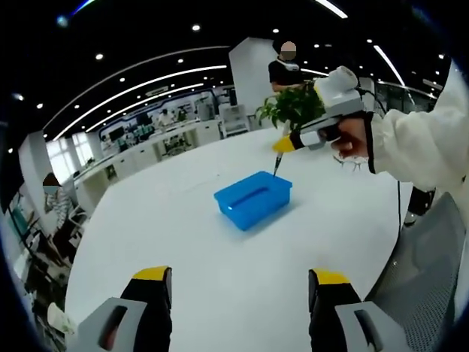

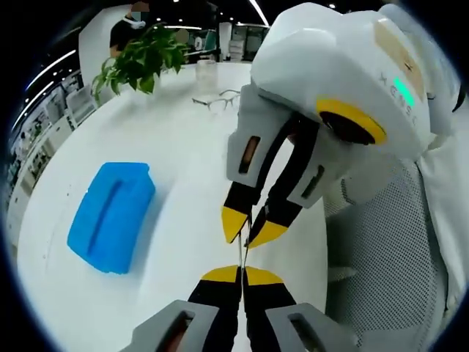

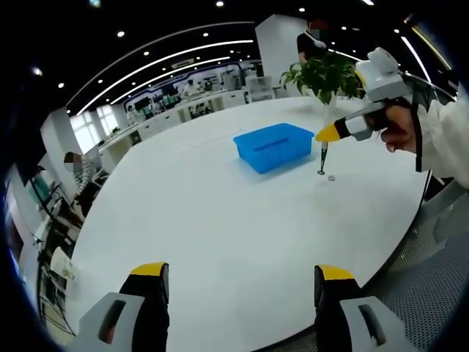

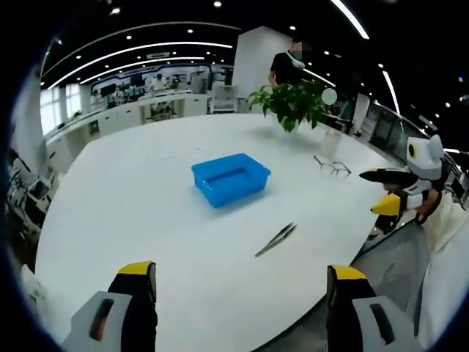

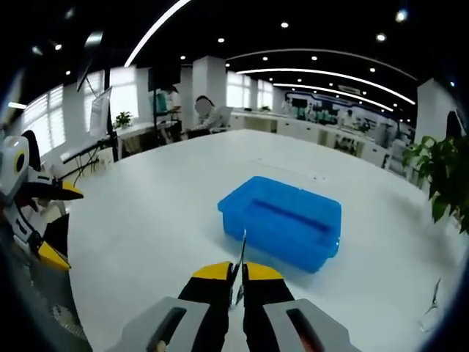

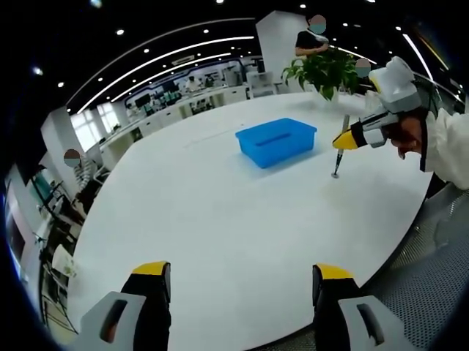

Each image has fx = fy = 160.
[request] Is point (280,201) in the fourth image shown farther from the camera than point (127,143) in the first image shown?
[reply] no
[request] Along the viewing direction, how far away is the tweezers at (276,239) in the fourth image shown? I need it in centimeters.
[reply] 29.1 cm
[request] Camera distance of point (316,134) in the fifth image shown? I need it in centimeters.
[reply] 214.8 cm
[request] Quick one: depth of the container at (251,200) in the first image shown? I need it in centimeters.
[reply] 42.9 cm
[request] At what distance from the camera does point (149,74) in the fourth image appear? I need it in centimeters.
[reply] 322.1 cm
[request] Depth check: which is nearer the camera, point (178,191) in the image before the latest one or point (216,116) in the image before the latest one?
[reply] point (178,191) in the image before the latest one
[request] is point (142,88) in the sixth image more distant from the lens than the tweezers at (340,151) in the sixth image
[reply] yes
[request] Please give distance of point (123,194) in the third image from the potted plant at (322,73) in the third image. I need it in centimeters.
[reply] 86.2 cm
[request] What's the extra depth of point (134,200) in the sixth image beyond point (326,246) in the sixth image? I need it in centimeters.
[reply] 16.6 cm
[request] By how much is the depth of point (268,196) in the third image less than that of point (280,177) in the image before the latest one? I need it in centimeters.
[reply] 13.7 cm
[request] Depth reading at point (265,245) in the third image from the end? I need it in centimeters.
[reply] 27.8 cm
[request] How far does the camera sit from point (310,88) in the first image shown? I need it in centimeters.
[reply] 59.2 cm
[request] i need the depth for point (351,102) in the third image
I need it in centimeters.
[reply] 86.5 cm
